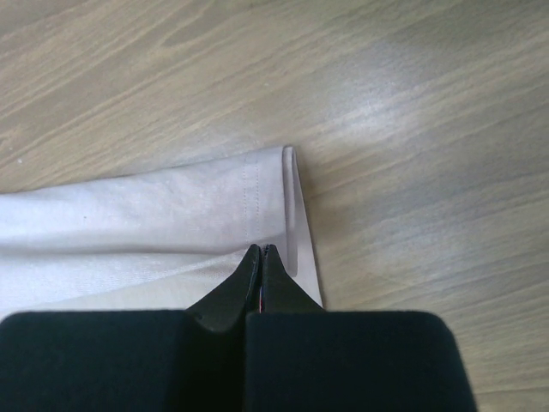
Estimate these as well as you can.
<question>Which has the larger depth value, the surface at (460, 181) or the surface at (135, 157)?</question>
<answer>the surface at (135, 157)</answer>
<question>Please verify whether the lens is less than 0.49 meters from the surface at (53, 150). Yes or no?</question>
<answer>yes</answer>
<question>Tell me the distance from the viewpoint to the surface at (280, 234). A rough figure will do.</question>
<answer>about 0.20 meters</answer>
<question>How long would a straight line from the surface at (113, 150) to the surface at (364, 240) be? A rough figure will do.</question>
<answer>about 0.18 meters</answer>
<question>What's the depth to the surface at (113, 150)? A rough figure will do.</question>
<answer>about 0.23 meters</answer>
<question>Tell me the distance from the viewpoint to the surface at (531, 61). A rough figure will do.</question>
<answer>about 0.17 meters</answer>
